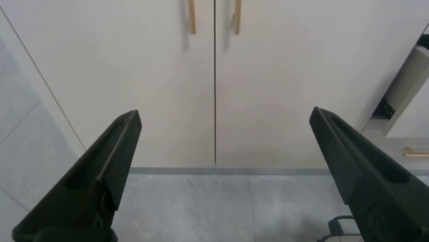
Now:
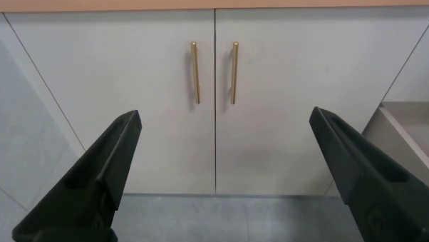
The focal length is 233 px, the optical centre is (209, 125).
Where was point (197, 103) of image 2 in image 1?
[192, 33]
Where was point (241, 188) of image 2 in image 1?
[244, 161]
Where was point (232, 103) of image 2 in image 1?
[236, 34]
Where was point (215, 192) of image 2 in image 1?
[215, 166]
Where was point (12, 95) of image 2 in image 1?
out of view
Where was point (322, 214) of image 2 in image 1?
[336, 193]
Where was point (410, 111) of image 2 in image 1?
out of view
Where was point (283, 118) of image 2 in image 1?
[298, 61]
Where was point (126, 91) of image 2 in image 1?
[104, 20]
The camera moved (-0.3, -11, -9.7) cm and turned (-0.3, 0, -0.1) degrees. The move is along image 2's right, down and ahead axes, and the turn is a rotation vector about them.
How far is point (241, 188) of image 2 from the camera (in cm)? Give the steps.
In image 1: (244, 161)
Lens distortion: small
Corrected for the turn = (244, 161) rotated by (0.3, 0, 0.1) degrees = (244, 160)
Disparity in y = 160 - 188 = -28 px
Pixels from centre = 160 - 125 = 35 px
Depth = (focal length × move down - pixels from centre × move ahead) / disparity = (233 × (-11) - 35 × (-9.7)) / (-28) = (-2563 - (-339.5)) / (-28) = -2223.5 / (-28) = 79.4 cm
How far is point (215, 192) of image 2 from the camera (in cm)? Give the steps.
In image 1: (215, 166)
Lens distortion: small
Corrected for the turn = (215, 166) rotated by (0.3, 0, 0.1) degrees = (215, 165)
Disparity in y = 165 - 192 = -27 px
Pixels from centre = 165 - 125 = 40 px
Depth = (focal length × move down - pixels from centre × move ahead) / disparity = (233 × (-11) - 40 × (-9.7)) / (-27) = (-2563 - (-388)) / (-27) = -2175 / (-27) = 80.6 cm
